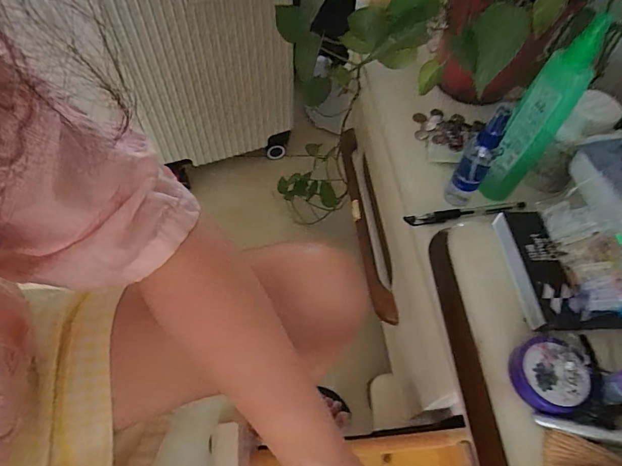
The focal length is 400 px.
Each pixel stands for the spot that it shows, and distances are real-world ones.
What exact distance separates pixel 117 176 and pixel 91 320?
17.1 cm

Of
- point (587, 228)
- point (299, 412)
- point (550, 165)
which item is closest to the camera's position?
point (299, 412)

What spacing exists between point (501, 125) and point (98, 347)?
428 millimetres

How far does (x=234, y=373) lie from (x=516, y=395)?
206mm

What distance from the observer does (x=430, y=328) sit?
21.61 inches

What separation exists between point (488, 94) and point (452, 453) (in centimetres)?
45.8

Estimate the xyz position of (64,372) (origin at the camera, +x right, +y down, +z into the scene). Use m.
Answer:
(-0.213, 0.121, 0.342)

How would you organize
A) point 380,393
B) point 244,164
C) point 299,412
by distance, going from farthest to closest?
point 244,164 > point 380,393 > point 299,412

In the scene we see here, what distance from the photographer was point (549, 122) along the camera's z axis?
1.290ft

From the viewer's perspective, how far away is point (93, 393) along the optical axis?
13.71 inches

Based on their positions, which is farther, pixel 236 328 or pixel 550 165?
pixel 550 165

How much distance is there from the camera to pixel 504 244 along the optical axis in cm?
35.0

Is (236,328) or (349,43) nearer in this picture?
(236,328)

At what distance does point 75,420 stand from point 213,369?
6.57 inches

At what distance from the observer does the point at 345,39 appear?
0.496 meters

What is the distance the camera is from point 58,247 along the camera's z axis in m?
0.233

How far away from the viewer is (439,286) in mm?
410

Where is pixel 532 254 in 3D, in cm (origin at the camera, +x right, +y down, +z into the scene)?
(18.8, 1.8, 33.7)

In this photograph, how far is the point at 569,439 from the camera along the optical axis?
10.58 inches

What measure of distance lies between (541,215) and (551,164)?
14.0 centimetres

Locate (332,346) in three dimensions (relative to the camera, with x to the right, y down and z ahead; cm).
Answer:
(1.9, 10.4, 36.0)

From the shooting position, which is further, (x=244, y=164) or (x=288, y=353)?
(x=244, y=164)

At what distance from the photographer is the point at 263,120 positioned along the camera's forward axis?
89.9 centimetres
